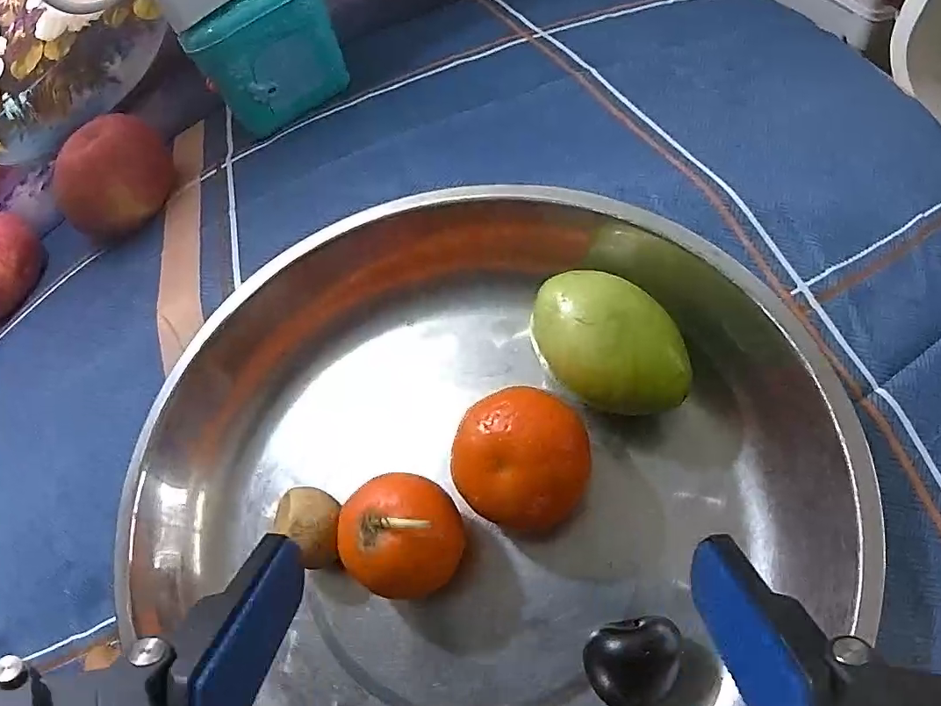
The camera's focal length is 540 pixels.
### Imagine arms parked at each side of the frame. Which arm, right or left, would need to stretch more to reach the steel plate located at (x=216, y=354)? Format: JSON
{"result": "right"}

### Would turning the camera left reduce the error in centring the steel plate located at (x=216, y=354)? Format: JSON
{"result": "yes"}

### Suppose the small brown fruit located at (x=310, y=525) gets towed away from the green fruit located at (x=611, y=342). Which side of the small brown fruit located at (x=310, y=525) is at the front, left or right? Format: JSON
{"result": "left"}

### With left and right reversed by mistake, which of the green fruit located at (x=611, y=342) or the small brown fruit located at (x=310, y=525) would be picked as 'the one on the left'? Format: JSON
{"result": "the green fruit"}

